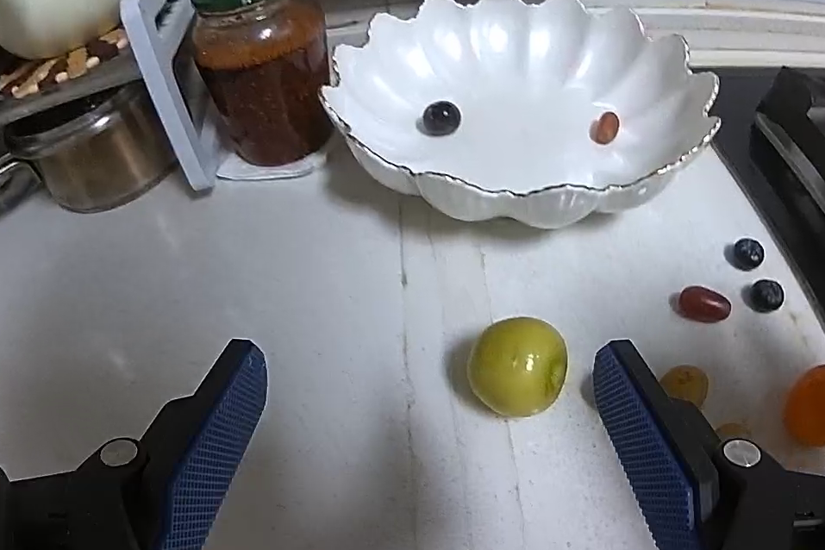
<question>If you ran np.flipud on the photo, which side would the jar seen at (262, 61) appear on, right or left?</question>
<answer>Left.</answer>
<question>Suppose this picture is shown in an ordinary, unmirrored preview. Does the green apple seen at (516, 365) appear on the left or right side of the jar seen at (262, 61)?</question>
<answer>Right.</answer>
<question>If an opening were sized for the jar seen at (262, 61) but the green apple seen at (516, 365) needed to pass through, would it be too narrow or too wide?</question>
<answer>Too wide.</answer>
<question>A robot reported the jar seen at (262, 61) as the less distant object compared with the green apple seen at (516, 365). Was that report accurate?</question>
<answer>No.</answer>
